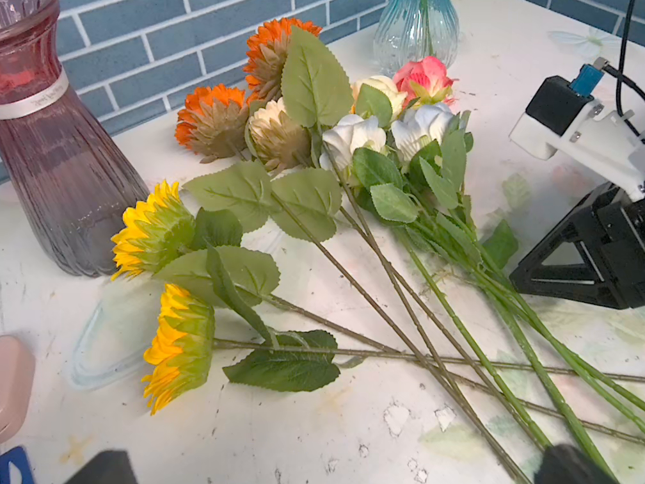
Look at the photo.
Question: What's the straight-line gap from fingertip to the pink rose seen at [422, 81]? [mm] A rough figure will do.
Answer: 435

